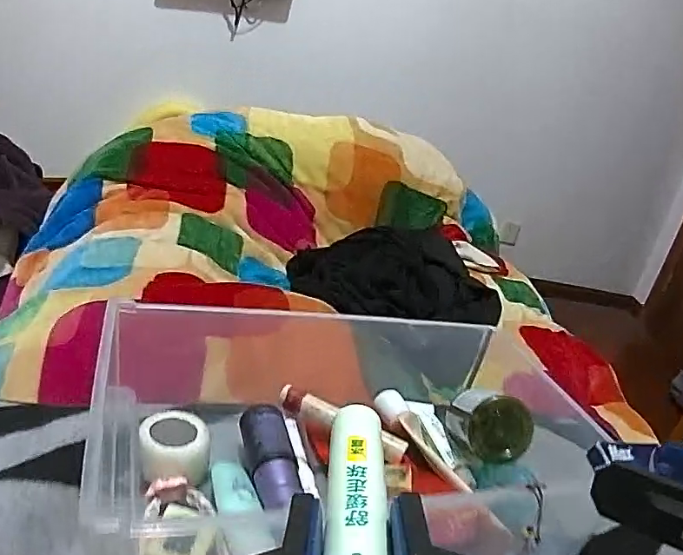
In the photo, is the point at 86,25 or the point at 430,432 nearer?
the point at 430,432

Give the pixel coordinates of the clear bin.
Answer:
(116,475)

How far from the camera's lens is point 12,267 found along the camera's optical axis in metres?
0.786

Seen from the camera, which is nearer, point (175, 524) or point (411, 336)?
point (175, 524)

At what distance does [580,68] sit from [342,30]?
910 mm

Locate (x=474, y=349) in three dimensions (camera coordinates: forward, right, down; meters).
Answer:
(0.365, 0.094, 0.049)

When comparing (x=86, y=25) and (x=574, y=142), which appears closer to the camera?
(x=86, y=25)

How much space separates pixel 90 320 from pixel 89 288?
3.74 inches

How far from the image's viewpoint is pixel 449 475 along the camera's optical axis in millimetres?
270

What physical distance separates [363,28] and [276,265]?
1.153 meters

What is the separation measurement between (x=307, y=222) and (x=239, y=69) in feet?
3.143

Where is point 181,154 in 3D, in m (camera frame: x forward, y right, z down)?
(0.820, -0.255, -0.205)

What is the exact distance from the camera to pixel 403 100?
177.9cm

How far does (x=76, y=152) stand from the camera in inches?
62.95

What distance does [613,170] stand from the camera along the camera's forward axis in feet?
6.761

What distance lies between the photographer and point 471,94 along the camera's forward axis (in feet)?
5.923

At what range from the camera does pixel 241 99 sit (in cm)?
166.7

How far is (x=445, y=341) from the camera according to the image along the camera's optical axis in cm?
35.2
